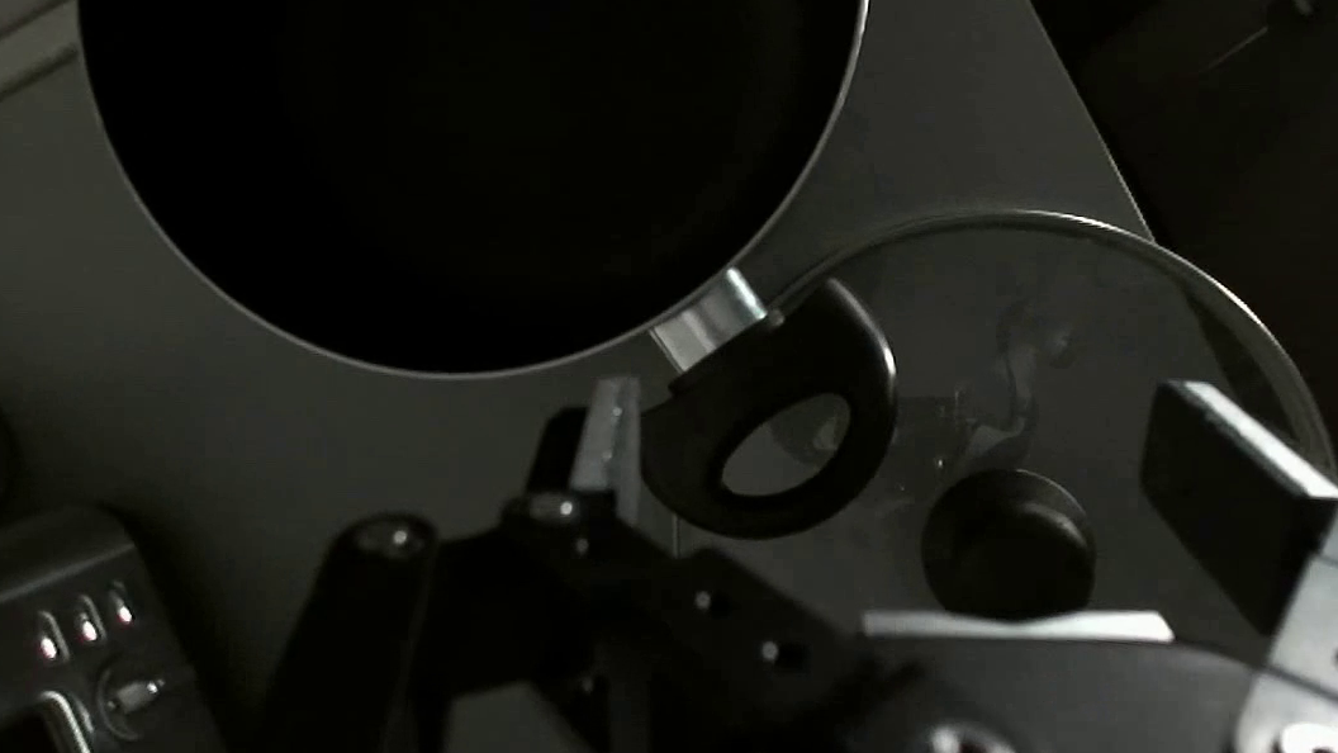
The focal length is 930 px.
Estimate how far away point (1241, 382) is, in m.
0.355
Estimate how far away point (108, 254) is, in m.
0.412
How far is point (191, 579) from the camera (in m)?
0.408
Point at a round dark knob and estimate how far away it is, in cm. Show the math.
Location: (1007, 541)
Edges: (921, 544), (1094, 544)
Span in the image = 1094 - 921 = 173 px
Actual span: about 6.0 cm
Depth = focal length * actual span / span in the image = 930 * 6.0 / 173 = 32.3 cm
